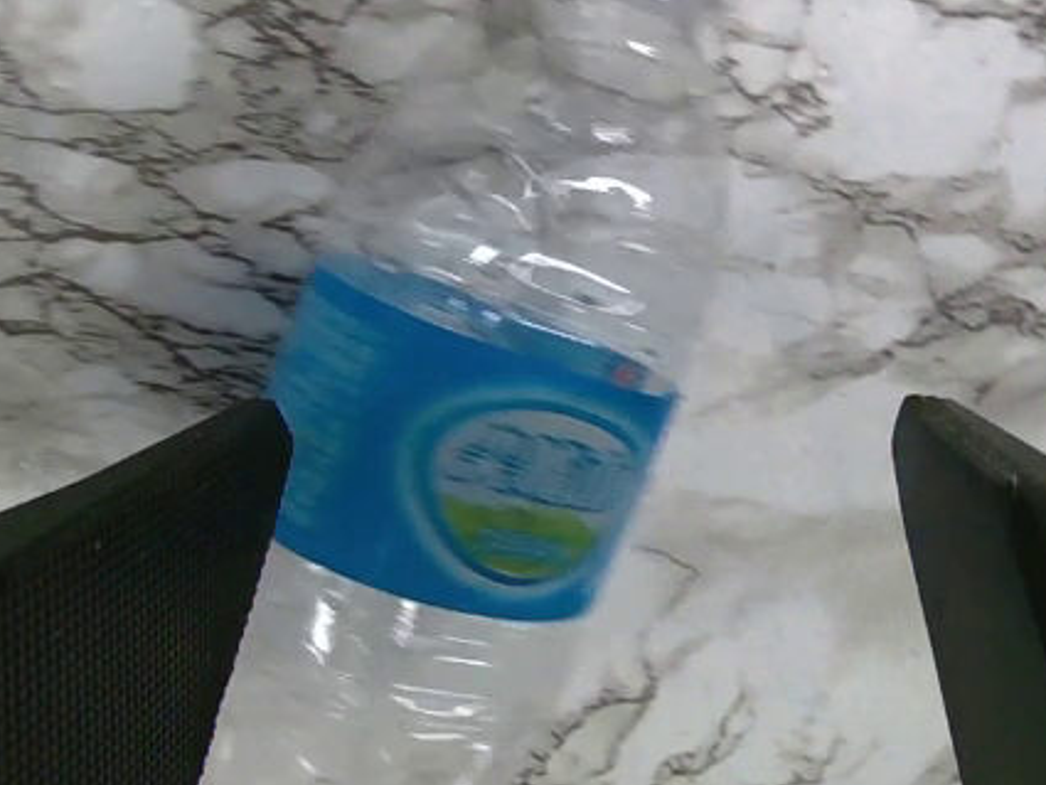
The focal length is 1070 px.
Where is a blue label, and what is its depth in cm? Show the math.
Location: (473, 444)
Endpoints: (271, 384), (625, 519)
Size in the image = sqrt((625 - 271)^2 + (519 - 384)^2) = 379 px
Actual size ≈ 6.2 cm
Distance = focal length * actual size / size in the image = 1070 * 6.2 / 379 = 17.5 cm
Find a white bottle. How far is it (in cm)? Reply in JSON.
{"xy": [510, 286], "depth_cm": 21.1}
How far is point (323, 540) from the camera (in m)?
0.16
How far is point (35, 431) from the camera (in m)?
0.18
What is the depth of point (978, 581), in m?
0.12
